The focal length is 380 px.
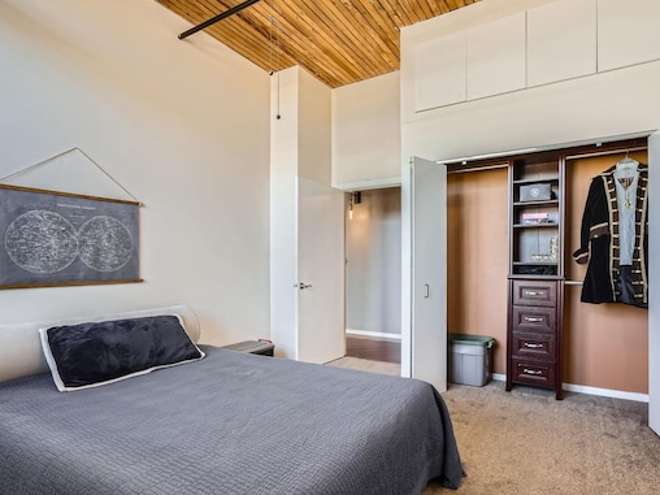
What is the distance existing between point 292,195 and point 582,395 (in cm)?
353

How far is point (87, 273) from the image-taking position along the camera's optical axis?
2.85m

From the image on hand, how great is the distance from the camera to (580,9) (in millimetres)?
3226

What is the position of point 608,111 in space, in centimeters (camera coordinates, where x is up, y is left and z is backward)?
(113, -231, -315)

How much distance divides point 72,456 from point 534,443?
2692 mm

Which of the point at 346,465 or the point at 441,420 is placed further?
the point at 441,420

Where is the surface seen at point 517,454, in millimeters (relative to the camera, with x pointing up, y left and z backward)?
(-1346, -1223, -2452)

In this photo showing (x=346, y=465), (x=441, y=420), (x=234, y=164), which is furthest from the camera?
(x=234, y=164)

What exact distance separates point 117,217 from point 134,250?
0.95ft

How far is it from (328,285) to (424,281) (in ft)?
5.07

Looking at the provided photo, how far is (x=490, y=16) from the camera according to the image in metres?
3.62

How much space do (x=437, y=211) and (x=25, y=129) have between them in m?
3.33

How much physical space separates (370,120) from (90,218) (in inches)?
131

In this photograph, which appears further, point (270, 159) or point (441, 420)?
point (270, 159)

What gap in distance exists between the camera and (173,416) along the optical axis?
1761mm

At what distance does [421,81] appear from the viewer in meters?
4.00

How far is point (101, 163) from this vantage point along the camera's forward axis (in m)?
2.98

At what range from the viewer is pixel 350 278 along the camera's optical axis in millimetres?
6740

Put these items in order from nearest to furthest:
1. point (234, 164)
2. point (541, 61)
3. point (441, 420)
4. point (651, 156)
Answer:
point (441, 420)
point (651, 156)
point (541, 61)
point (234, 164)

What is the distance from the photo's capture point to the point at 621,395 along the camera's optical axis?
3.37 m

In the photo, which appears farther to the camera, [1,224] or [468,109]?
[468,109]

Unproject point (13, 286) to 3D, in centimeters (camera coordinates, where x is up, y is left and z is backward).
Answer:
(-25, 204, -250)

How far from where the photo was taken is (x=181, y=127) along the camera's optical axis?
3560 mm
